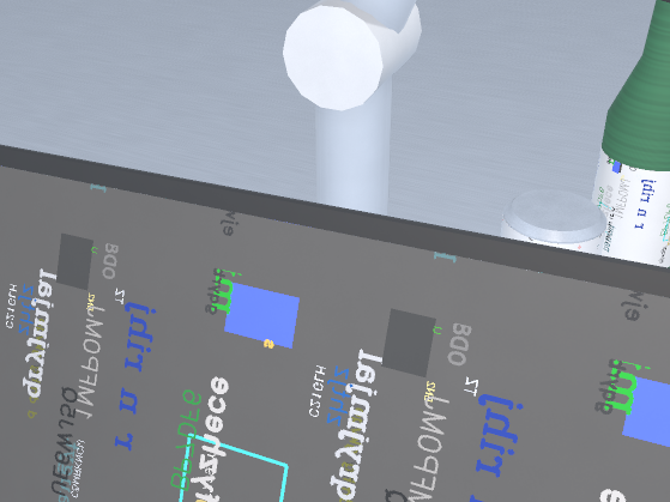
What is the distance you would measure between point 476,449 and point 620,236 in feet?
0.986

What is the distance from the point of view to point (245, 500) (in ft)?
1.113

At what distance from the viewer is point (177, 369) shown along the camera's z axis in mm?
344

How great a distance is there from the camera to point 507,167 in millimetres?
788

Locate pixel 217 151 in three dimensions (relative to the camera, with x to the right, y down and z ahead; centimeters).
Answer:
(-11.8, -10.0, 82.3)

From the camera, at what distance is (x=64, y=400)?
36.5cm

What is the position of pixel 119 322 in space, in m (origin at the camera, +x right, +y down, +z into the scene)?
(-0.093, 0.031, 0.352)

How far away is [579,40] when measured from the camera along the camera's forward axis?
1087 millimetres

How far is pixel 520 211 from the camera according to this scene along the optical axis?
0.451 m

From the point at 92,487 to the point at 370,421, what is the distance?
0.136 metres

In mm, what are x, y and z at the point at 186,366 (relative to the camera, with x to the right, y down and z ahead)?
(-62, 48, 343)

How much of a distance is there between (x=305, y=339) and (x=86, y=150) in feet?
1.887

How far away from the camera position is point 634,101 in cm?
52.3

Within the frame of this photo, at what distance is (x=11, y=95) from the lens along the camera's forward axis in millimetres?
958

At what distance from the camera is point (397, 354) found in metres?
0.313

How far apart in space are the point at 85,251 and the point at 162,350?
5.6cm
